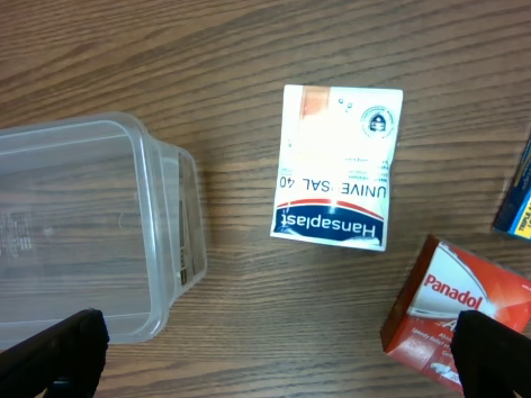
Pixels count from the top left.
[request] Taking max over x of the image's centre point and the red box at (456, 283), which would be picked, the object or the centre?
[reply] the object
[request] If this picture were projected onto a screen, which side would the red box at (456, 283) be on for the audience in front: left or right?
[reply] right
